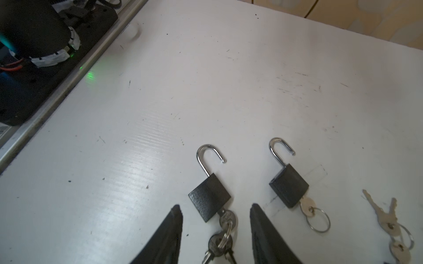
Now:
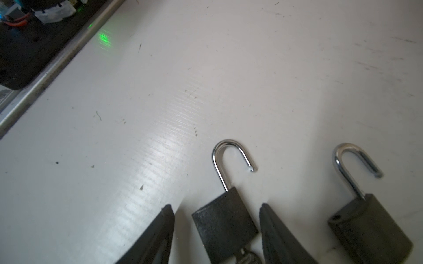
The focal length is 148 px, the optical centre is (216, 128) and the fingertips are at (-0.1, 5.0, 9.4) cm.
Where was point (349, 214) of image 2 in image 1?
[278, 176]
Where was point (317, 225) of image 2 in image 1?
[263, 187]
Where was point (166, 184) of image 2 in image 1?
[165, 181]
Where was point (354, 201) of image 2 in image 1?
[281, 169]
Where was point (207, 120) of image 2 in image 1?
[190, 133]
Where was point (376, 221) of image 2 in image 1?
[291, 177]
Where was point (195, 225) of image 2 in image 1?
[191, 201]
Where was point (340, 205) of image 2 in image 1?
[275, 173]
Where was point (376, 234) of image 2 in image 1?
[291, 183]
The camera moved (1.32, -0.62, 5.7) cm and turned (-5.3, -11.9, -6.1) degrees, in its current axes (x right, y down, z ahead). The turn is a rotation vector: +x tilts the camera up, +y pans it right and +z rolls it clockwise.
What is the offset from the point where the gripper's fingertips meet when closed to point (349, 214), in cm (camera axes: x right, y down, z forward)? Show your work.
In image 1: (278, 176)
Lens distortion: small
Corrected for the turn = (278, 176) rotated by (5.3, 11.9, 6.1) degrees = (310, 174)
Shift in y = 174 − 214 = -40 px
Pixels from centre = 174 − 128 = 46 px
Depth = (focal length × move down − pixels from centre × move ahead) ÷ shift = (148 × (-0.62) − 46 × 5.7) ÷ (-40) = (-91.76 − 262.2) ÷ (-40) = -353.96 ÷ (-40) = 8.8 cm
Right of the camera ≈ 7.9 cm
Down from the camera ≈ 4.8 cm
Offset = (right, down, depth) − fingertips = (7.9, 4.8, 8.8) − (-0.1, 5.0, 9.4) = (8.0, -0.2, -0.6) cm
Would closing now pinch that exact spot? no
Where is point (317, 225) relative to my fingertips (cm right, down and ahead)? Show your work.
In image 1: (263, 187)
Lens distortion: small
Corrected for the turn = (263, 187) rotated by (5.3, 11.9, 6.1) degrees = (291, 183)
Shift in y = 183 − 225 = -42 px
Pixels from centre = 183 − 128 = 55 px
Depth = (focal length × move down − pixels from centre × move ahead) ÷ shift = (148 × (-0.62) − 55 × 5.7) ÷ (-42) = (-91.76 − 313.5) ÷ (-42) = -405.26 ÷ (-42) = 9.6 cm
Right of the camera ≈ 6.6 cm
Down from the camera ≈ 6.0 cm
Offset = (right, down, depth) − fingertips = (6.6, 6.0, 9.6) − (-0.1, 5.0, 9.4) = (6.7, 1.0, 0.2) cm
Would closing now pinch that exact spot? no
